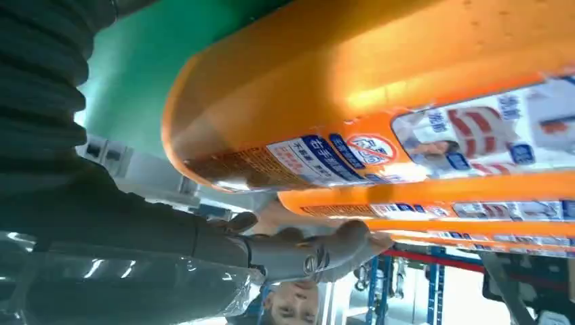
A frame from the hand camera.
In this image, the depth of the spot at (195, 193) is roughly 1.3 m.
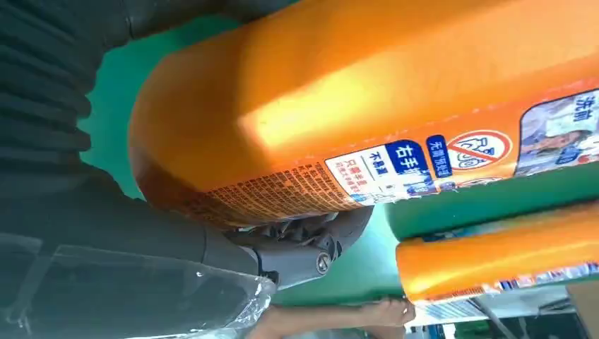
In this image, the depth of the spot at (337, 313) is roughly 0.7 m.
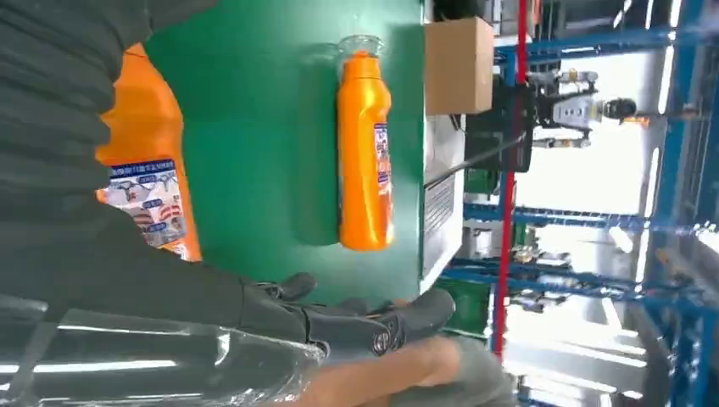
In this image, the depth of the spot at (431, 46) is roughly 0.8 m.
